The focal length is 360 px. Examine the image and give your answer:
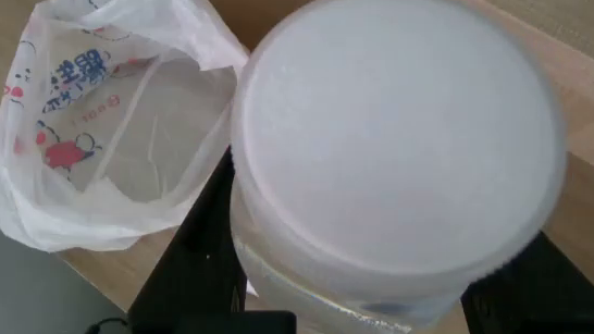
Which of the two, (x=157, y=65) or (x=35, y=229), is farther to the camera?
(x=157, y=65)

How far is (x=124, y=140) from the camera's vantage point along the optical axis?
466 millimetres

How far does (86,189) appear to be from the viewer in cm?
43.0

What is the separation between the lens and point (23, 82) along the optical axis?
393mm

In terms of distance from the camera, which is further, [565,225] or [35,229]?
[565,225]

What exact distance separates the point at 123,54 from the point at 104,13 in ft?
0.210

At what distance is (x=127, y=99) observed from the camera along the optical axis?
1.582ft

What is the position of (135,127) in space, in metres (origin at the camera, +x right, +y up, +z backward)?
(-0.211, 0.052, -0.470)

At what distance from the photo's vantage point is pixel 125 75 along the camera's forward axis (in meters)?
0.490

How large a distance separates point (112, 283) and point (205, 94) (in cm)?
25.2

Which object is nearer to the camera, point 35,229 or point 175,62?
point 35,229

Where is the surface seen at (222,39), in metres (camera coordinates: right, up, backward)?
(-0.082, 0.142, -0.392)

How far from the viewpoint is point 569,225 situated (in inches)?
17.44

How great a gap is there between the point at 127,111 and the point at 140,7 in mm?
145

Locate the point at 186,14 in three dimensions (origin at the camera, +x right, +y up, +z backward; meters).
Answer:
(-0.119, 0.165, -0.381)

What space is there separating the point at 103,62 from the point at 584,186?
25.95 inches

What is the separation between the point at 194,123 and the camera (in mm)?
460

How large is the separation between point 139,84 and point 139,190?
15.0cm

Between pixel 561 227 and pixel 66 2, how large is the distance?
660 millimetres

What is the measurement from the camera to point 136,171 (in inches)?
17.76

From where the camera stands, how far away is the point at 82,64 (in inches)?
18.14
